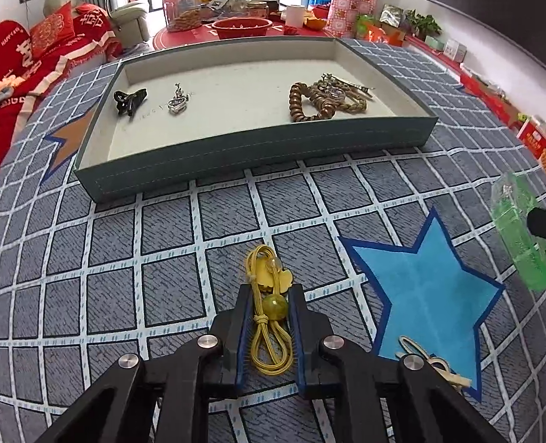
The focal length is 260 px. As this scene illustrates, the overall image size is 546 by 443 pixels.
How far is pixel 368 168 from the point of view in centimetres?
18.7

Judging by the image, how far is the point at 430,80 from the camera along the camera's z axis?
33.3 centimetres

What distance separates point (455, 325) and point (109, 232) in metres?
0.226

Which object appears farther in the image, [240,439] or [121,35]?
[121,35]

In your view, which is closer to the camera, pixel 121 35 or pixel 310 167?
pixel 310 167

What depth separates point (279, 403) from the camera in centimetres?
9.9

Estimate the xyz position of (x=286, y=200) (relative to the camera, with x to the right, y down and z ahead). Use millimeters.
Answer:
(9, -14, 165)

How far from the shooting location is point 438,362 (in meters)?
0.107

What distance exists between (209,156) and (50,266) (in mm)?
135

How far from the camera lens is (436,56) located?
137.7 cm

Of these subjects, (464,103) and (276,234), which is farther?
(464,103)

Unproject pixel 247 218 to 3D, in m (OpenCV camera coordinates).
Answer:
(-0.015, -0.002, 0.156)

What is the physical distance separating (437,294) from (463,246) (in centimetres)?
5.0

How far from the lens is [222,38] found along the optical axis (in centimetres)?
60.8

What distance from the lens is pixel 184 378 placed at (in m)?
0.060

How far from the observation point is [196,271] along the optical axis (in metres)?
0.134

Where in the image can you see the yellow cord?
(267, 342)

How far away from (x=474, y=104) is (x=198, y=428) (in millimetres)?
507
